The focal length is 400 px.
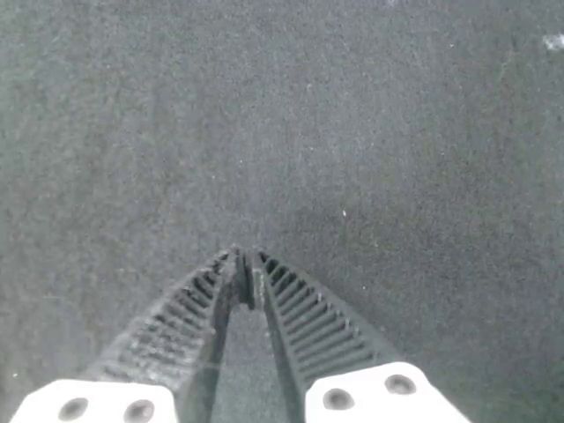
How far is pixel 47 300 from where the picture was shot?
0.475 ft

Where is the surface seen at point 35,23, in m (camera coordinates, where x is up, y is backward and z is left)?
(0.070, -0.153, 0.092)

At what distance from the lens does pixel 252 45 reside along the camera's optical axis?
0.504ft

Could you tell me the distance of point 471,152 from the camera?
0.152m

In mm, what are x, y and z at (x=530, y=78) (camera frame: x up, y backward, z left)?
(49, -155, -98)

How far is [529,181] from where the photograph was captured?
152mm

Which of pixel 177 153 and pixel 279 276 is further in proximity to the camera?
pixel 177 153

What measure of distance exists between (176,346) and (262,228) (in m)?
0.067

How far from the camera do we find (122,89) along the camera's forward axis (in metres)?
0.151

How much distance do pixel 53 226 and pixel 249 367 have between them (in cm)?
8.8

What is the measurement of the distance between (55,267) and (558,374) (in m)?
0.188

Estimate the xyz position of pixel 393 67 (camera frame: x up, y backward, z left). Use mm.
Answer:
(53, -154, -45)

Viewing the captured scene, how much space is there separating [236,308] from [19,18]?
5.42 inches

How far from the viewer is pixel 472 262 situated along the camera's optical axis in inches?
5.87

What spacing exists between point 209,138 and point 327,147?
0.045 m

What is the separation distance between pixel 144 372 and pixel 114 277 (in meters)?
0.074

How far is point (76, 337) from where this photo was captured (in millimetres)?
144

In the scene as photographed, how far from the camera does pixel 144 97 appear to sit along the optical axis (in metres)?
0.151

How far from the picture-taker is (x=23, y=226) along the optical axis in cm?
14.7

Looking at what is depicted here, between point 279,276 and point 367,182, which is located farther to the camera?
point 367,182

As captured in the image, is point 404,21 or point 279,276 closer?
point 279,276
